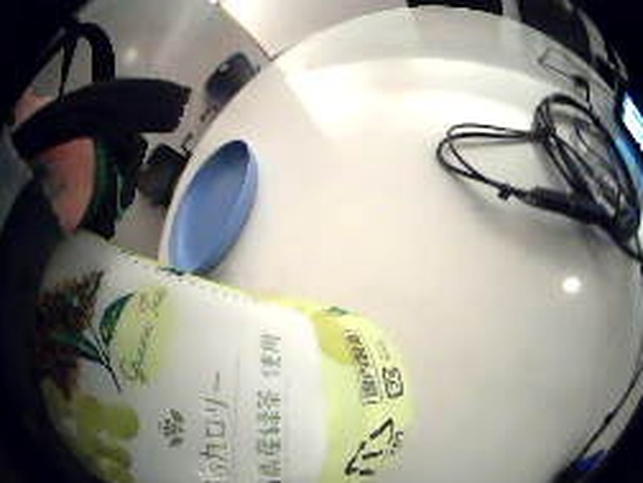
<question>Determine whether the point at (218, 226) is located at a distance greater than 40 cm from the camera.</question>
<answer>no</answer>
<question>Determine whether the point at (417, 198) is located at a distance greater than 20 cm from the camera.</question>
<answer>no</answer>
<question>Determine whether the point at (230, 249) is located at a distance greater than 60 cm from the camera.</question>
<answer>no</answer>
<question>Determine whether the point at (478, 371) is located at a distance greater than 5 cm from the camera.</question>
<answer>yes</answer>
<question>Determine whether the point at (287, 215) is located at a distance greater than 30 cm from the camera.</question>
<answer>no</answer>
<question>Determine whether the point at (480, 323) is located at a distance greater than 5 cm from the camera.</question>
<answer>yes</answer>
